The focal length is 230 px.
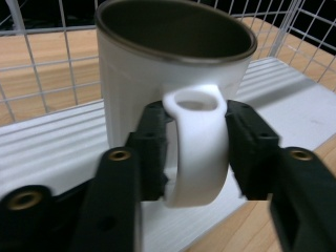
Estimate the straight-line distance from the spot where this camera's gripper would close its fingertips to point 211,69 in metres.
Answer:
0.03

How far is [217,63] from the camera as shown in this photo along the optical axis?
9.1cm

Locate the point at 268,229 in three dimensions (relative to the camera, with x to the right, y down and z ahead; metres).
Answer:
(0.076, 0.079, 0.168)

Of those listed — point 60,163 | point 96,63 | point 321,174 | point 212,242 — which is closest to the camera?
point 321,174

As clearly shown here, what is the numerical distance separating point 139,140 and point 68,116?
0.537 feet

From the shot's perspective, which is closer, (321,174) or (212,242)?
(321,174)

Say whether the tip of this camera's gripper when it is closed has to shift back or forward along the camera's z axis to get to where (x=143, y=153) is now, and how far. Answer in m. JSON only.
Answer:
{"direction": "back", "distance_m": 0.030}

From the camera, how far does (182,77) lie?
0.09 meters

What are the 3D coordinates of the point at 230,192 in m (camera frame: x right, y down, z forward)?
(0.048, 0.052, 0.173)

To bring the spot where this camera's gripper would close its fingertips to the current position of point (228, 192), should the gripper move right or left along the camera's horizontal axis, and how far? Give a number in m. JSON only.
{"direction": "right", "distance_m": 0.036}

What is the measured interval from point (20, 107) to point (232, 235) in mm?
221

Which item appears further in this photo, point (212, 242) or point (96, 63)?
point (96, 63)

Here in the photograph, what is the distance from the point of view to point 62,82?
266 mm

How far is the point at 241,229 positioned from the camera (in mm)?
166

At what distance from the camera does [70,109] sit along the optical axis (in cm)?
22.4

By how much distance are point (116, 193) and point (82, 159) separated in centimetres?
13.8

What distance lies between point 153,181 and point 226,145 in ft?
0.10

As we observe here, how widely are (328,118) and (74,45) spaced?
349mm

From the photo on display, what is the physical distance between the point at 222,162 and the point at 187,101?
0.03 m

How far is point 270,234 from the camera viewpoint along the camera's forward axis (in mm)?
165

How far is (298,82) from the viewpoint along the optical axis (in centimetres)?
31.6

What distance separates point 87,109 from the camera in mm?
227

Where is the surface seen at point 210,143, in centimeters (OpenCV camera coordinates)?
(1.6, 0.6, 8.3)

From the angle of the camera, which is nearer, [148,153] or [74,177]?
[148,153]

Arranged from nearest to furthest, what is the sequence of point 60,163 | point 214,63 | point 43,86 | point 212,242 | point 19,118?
point 214,63 → point 212,242 → point 60,163 → point 19,118 → point 43,86

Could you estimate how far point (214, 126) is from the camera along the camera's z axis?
0.09 meters

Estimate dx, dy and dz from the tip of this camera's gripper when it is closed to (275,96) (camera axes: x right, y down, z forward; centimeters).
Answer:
(12.5, -3.3, 17.2)
